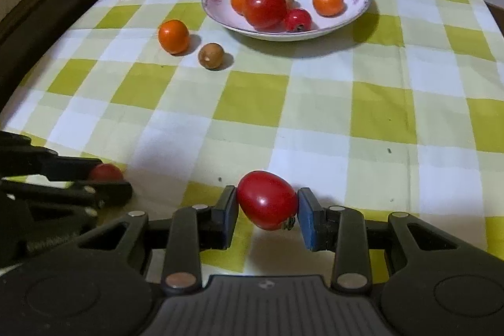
Q1. Is the tomato @ 266,7 or the small brown longan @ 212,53 bigger in real life?
1: the tomato 2: the small brown longan
A1. 1

Q2. i want the small brown longan @ 212,53 where the tomato @ 266,7 is. how far left/right, up/down and forward/back in camera terms?
1: right: 0.05 m, up: 0.04 m, forward: 0.00 m 2: left: 0.05 m, down: 0.04 m, forward: 0.00 m 3: left: 0.05 m, up: 0.04 m, forward: 0.00 m 4: right: 0.05 m, down: 0.04 m, forward: 0.00 m
A2. 1

Q3. Quick one: the red fruit @ 266,197 narrower than 0.013 m?
1: No 2: Yes
A3. 1

Q4. In the image, to move the red fruit @ 266,197 to the small brown longan, is the direction down or up?
1: up 2: down
A4. 1

Q5. Tell me whether the small brown longan has to head closer to the camera or farther from the camera to reach the red fruit @ 266,197.
1: farther 2: closer
A5. 2

